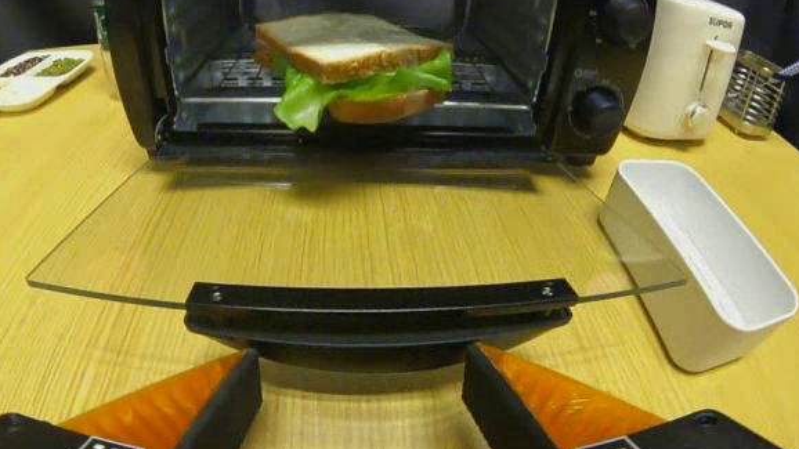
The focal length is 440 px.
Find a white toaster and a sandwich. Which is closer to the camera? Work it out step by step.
White toaster: at (697, 32), depth ≈ 27.5 cm
Sandwich: at (365, 71), depth ≈ 25.0 cm
Comparison: 25.0 < 27.5
Answer: sandwich
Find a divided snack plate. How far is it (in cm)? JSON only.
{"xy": [26, 87], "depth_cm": 36.7}
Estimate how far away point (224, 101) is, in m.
0.288
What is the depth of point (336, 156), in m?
0.284
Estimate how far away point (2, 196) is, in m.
0.243
